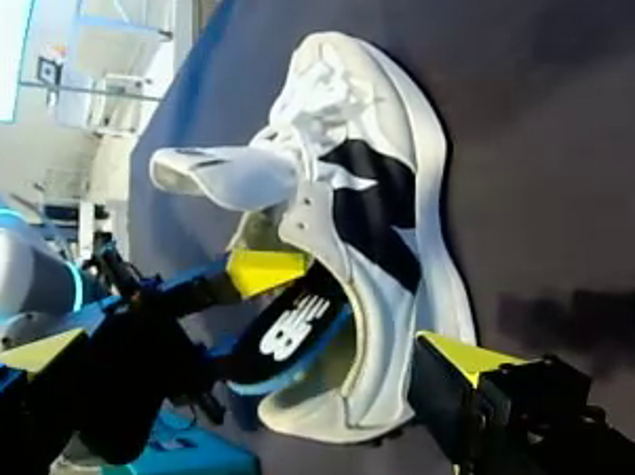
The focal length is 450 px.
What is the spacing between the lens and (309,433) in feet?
0.747

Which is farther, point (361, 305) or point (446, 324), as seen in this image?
point (446, 324)

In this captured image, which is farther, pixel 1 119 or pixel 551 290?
pixel 1 119

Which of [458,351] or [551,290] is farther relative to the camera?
[551,290]

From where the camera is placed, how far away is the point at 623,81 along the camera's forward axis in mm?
177

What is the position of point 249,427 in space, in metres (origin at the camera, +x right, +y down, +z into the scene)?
(-0.072, 0.226, 0.490)

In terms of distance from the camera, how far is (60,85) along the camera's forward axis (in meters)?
3.006

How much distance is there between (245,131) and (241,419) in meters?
0.350

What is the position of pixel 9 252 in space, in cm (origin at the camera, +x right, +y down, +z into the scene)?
(-24.0, 2.0, 29.2)

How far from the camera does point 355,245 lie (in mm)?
237

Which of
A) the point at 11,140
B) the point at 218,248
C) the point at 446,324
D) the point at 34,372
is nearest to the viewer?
the point at 34,372

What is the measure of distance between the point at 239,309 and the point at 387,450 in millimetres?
270

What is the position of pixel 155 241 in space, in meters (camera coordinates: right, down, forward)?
(-0.323, 0.014, 0.854)

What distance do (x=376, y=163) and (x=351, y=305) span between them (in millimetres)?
86

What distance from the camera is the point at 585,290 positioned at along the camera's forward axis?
0.201m

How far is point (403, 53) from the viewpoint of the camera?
0.307 metres

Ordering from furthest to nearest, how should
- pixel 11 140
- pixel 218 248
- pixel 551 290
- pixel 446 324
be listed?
1. pixel 11 140
2. pixel 218 248
3. pixel 446 324
4. pixel 551 290

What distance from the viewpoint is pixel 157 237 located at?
0.844 meters

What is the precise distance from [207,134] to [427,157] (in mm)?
443

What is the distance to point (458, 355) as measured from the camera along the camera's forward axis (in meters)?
0.089

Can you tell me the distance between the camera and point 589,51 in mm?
191

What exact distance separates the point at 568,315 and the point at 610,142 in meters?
0.090

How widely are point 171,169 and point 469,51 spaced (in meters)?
0.198
